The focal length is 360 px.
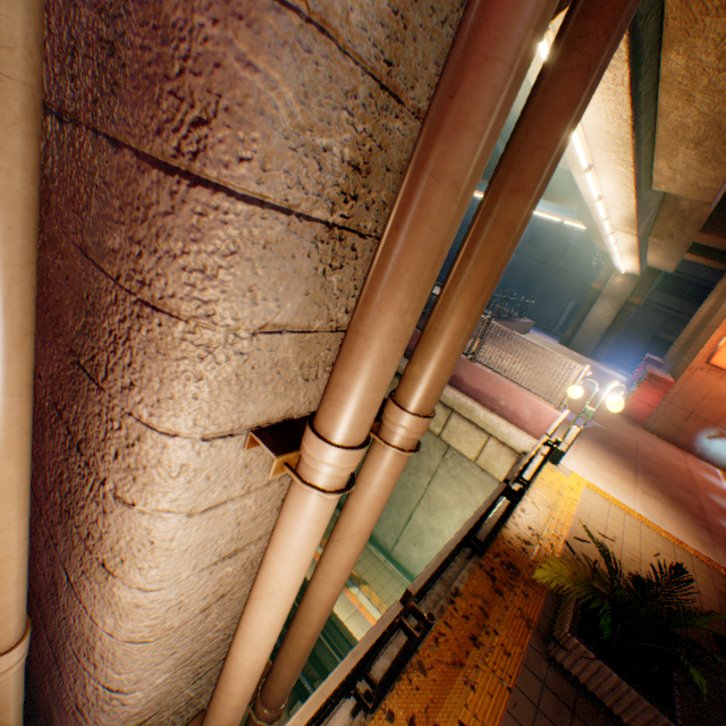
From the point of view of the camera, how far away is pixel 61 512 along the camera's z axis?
1.75 meters

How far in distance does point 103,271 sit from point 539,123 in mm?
1541

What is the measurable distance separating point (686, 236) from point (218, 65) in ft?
62.3

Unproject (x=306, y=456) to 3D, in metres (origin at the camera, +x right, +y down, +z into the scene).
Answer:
(-0.20, 0.33, 1.28)

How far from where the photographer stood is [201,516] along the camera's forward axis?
145 centimetres

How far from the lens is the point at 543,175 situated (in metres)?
1.30

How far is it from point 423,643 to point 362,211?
4.08 metres

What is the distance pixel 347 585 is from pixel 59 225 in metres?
11.8

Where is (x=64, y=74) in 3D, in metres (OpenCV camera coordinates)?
(-1.03, -0.99, 1.25)

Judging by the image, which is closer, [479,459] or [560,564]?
[560,564]

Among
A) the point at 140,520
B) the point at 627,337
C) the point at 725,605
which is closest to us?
the point at 140,520

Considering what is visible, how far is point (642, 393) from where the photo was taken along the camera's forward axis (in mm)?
14266

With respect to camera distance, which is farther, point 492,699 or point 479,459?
point 479,459

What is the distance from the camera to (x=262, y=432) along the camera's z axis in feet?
4.58

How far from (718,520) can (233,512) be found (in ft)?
40.1

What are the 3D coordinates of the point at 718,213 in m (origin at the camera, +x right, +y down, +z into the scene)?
(14.63, -6.14, 14.94)

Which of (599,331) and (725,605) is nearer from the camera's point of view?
(725,605)

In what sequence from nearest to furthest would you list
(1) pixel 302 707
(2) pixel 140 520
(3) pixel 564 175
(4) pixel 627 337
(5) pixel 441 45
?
(5) pixel 441 45
(2) pixel 140 520
(1) pixel 302 707
(3) pixel 564 175
(4) pixel 627 337

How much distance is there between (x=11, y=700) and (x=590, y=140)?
9.88m

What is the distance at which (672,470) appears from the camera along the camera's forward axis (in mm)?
10977

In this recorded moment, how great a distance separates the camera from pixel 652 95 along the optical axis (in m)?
5.82

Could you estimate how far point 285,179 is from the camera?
3.22ft

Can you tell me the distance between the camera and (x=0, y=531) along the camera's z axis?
4.34 feet
